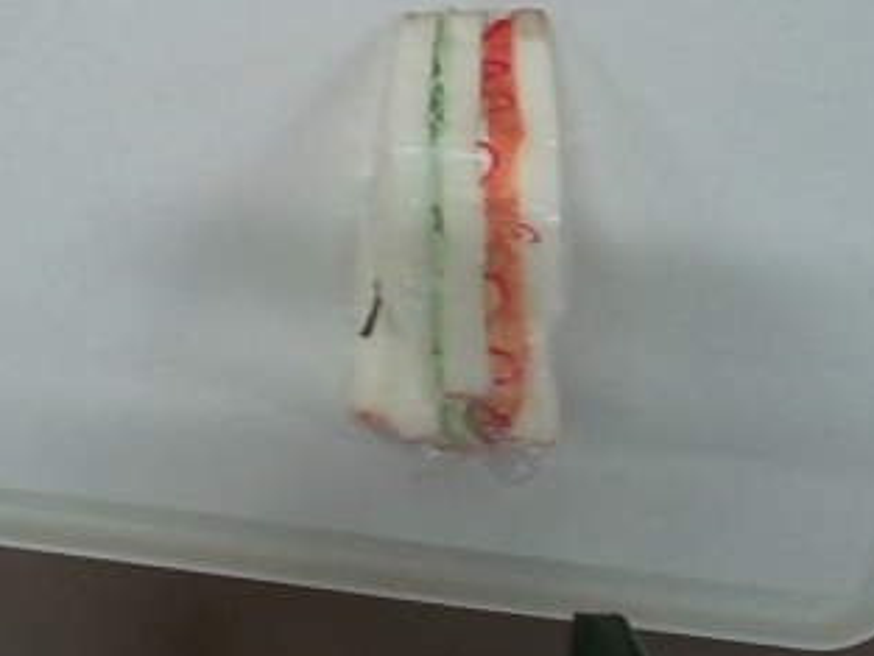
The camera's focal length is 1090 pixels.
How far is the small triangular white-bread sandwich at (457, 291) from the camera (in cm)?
34.8
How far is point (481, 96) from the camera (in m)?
0.336
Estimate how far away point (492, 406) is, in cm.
33.4
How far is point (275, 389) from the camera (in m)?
0.390
